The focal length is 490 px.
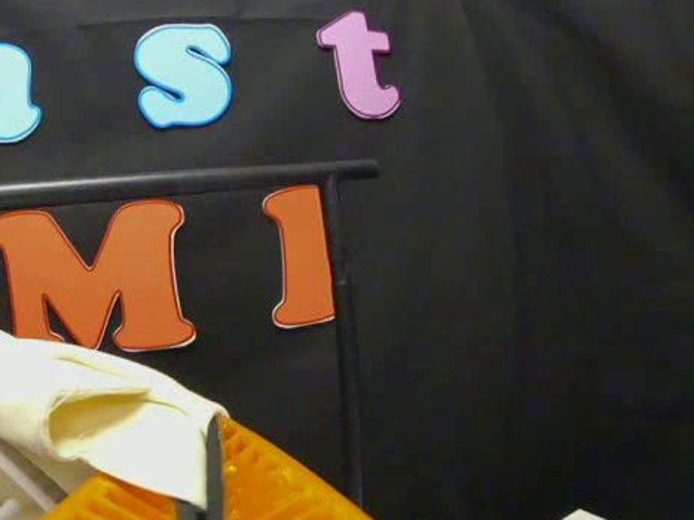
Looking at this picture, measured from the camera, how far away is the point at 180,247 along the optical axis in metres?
0.829

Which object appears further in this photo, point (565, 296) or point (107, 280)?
point (565, 296)

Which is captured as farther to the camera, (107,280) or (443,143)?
(443,143)

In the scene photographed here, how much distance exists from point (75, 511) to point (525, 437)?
138.5 cm

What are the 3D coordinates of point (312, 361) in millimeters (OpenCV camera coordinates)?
(-60, 235, 951)

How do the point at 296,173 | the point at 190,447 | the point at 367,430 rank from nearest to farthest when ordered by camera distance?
the point at 190,447, the point at 296,173, the point at 367,430

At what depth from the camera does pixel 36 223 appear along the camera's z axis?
0.705 m

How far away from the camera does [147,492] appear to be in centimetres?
9.8

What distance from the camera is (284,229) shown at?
91.2cm

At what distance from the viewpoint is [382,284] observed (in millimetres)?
1053

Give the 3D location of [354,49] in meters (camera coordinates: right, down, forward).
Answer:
(0.045, -0.553, 1.029)

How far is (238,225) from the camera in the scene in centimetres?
87.3

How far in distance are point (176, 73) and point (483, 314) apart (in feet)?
3.151

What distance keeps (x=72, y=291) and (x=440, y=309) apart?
0.805 meters

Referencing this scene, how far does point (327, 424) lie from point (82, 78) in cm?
96.5

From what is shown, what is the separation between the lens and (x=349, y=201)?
1.017 meters

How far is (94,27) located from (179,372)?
32.34 inches

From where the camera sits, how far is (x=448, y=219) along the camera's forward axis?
44.35 inches

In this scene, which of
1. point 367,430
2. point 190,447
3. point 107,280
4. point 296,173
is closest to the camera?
point 190,447

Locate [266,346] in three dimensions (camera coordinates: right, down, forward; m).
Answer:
(-0.149, 0.194, 0.907)

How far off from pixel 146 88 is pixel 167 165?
0.618ft

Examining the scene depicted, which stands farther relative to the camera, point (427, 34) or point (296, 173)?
point (427, 34)

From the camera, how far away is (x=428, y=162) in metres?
1.106
